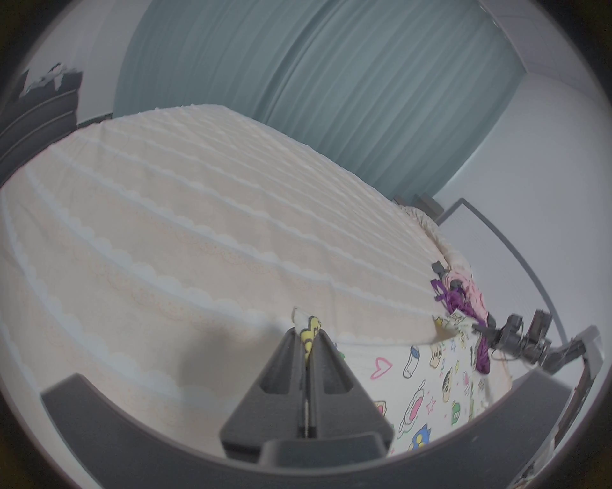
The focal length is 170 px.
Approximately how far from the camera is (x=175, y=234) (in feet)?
0.503

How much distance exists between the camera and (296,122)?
103.1 cm

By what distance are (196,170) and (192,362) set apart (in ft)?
0.933

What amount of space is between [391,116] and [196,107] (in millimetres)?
1285

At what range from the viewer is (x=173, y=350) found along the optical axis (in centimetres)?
9.0

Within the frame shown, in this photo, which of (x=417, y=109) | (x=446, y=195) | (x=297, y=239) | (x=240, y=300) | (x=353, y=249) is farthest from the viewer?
(x=446, y=195)

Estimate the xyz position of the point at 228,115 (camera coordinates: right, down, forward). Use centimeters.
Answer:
(-37.3, -63.3, 63.6)

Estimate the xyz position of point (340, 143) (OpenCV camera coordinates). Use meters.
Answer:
(0.268, -0.776, 1.132)

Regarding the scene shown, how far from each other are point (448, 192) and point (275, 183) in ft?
5.943

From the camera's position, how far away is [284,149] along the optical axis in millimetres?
579

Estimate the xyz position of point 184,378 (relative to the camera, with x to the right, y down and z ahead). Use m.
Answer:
(-0.087, 0.096, 0.081)

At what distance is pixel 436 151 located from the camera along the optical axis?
44.64 inches

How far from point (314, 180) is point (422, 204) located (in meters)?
1.472

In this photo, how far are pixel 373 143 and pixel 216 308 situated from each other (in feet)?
4.748

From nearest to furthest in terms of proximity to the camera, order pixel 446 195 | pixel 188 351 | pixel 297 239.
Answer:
pixel 188 351, pixel 297 239, pixel 446 195

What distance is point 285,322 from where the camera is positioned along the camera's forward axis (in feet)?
0.513

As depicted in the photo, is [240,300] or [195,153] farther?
[195,153]

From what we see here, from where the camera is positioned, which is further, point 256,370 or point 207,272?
point 207,272

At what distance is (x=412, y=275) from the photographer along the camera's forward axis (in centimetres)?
41.0

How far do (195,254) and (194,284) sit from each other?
0.036m

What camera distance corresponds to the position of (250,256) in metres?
0.189

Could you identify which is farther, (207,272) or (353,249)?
(353,249)

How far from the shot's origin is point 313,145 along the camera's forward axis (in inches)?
45.03
